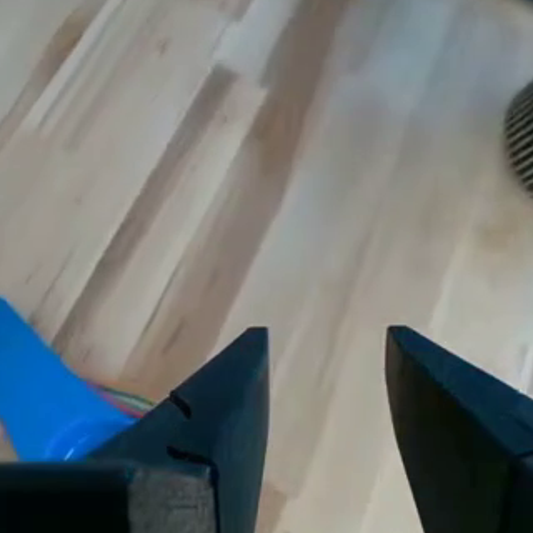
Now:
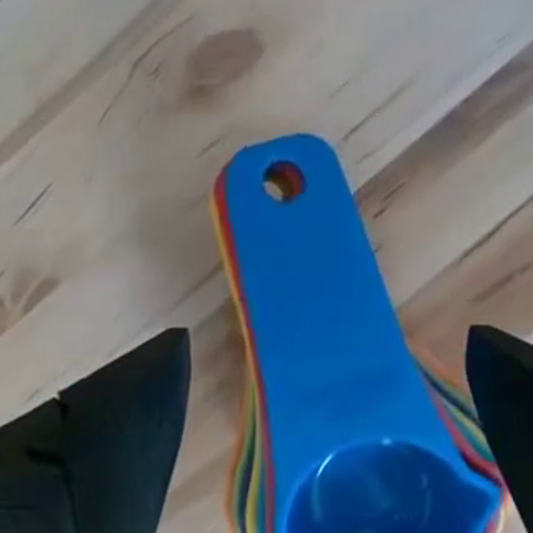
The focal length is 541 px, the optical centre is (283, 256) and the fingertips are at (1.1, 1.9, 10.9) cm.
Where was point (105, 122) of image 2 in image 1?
out of view
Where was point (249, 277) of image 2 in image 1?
out of view
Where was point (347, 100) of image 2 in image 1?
[37, 279]
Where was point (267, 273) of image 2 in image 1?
out of view
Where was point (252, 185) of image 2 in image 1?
out of view
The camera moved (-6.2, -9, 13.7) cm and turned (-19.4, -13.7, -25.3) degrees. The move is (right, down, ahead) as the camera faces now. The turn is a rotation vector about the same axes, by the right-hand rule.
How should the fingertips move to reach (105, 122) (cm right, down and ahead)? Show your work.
In image 1: out of view, so can't triangulate
Depth by eye ~ 19.0 cm
Right of the camera = (x - centre x) * depth / focal length = (105 - 283) * 19.0 / 541 = -6.3 cm
Down from the camera = (y - centre y) * depth / focal length = (122 - 256) * 19.0 / 541 = -4.7 cm
Offset = (right, down, depth) - fingertips = (-6.3, -4.7, 19.0) - (1.1, 1.9, 10.9) = (-7.4, -6.6, 8.1) cm
Between the fingers? no
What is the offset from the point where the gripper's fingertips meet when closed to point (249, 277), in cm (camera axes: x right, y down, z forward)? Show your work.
In image 1: out of view, so can't triangulate
Depth by eye ~ 13.3 cm
Right of the camera = (x - centre x) * depth / focal length = (249 - 283) * 13.3 / 541 = -0.8 cm
Down from the camera = (y - centre y) * depth / focal length = (277 - 256) * 13.3 / 541 = 0.5 cm
Offset = (right, down, depth) - fingertips = (-0.8, 0.5, 13.3) - (1.1, 1.9, 10.9) = (-1.9, -1.4, 2.4) cm
Between the fingers? no
